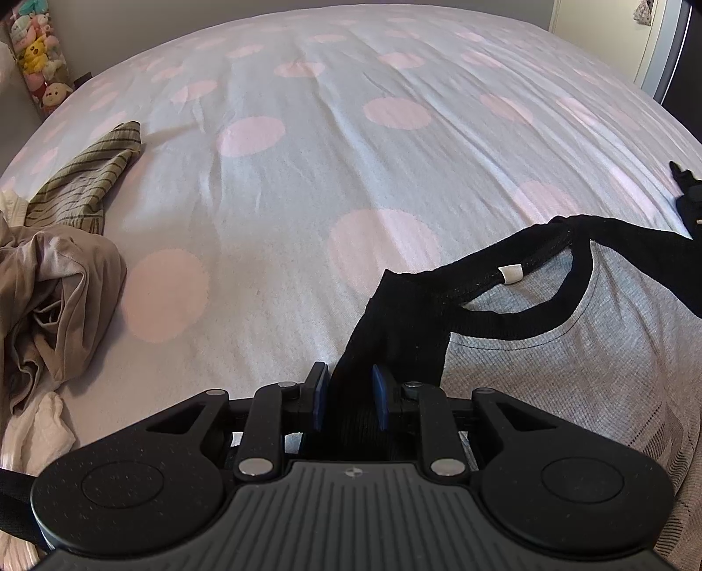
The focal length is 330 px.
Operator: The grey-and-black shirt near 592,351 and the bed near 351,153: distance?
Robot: 235 mm
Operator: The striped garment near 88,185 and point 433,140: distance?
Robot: 343 mm
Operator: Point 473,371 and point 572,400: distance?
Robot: 65 mm
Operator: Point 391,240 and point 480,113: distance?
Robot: 225 mm
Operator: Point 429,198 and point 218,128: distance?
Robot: 231 mm
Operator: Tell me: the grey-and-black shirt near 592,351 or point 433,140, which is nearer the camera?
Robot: the grey-and-black shirt near 592,351
